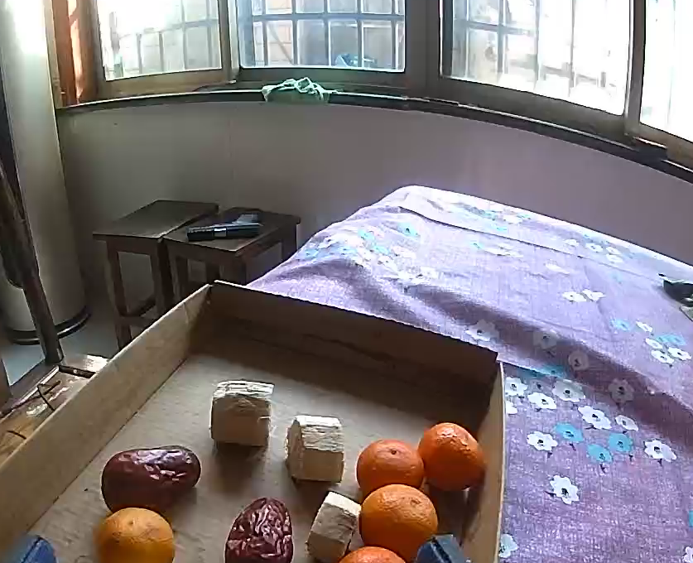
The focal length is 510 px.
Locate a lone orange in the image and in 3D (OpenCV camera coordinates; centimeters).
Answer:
[133,541], at (-7.9, 9.7, 16.1)

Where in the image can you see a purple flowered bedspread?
(652, 371)

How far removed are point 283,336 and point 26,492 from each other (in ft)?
0.651

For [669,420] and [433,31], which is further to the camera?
[433,31]

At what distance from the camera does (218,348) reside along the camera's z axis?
33.6cm

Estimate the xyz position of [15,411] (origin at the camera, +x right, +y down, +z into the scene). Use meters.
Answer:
(-0.496, 0.180, 0.630)

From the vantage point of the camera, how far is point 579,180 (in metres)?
1.278

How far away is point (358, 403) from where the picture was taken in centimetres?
30.5

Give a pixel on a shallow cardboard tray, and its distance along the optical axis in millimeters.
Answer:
[122, 371], 260 millimeters

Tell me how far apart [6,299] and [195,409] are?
1.819 meters

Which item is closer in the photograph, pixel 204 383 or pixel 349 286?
pixel 204 383

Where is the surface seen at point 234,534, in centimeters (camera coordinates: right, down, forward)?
(-4.3, 10.0, 18.1)

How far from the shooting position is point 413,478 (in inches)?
9.02

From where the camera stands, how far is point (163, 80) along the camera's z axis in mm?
1721

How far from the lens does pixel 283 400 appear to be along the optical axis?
297 mm

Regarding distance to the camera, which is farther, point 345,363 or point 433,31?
point 433,31

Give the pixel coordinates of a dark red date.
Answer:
[151,475]

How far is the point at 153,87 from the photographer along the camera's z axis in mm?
1743

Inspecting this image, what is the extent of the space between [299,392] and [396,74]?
1.398 m

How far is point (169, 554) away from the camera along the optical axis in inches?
6.69

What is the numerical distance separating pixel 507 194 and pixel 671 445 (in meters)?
1.139
